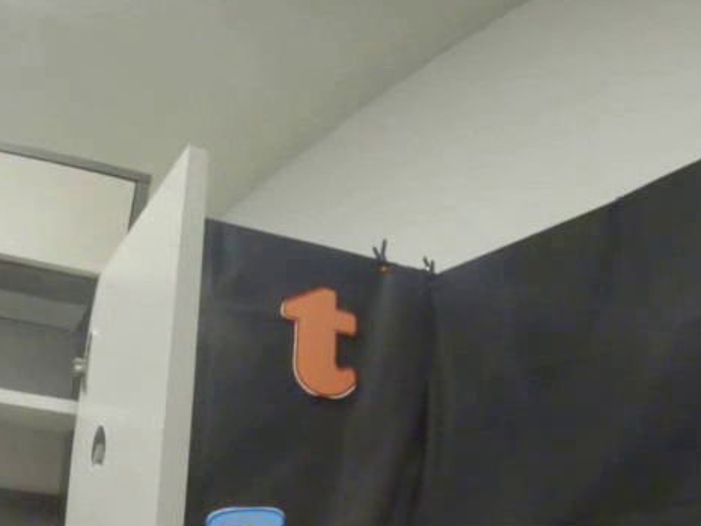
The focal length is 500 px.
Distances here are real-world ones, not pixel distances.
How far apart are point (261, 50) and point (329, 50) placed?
0.933 feet

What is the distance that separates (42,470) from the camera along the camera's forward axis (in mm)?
525

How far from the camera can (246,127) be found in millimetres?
2252

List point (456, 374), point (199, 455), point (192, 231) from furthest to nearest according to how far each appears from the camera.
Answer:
point (456, 374) > point (199, 455) > point (192, 231)

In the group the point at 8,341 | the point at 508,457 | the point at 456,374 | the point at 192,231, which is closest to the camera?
the point at 192,231

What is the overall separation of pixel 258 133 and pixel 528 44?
4.464ft

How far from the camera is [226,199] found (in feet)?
8.828

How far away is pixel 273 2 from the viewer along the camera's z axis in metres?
1.657

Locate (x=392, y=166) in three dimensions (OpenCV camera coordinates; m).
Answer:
(0.178, -0.419, 1.864)

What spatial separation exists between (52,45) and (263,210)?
1.361 meters

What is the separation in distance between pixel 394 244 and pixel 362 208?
0.977 ft

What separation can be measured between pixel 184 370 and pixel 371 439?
33.47 inches

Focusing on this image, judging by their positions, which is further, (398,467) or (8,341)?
(398,467)

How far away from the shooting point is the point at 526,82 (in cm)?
152.3

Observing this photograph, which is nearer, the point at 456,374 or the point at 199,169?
the point at 199,169

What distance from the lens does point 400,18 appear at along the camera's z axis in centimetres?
181.1

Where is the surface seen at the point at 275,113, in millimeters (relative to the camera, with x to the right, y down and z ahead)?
(-313, -808, 2215)

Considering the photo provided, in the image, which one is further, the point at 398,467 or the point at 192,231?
the point at 398,467

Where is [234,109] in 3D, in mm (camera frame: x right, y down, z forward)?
(-490, -825, 2140)

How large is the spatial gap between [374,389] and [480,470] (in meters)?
0.313

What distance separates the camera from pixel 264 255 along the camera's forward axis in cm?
110.3

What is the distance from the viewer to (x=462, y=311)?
122.5 centimetres

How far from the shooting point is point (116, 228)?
503 millimetres
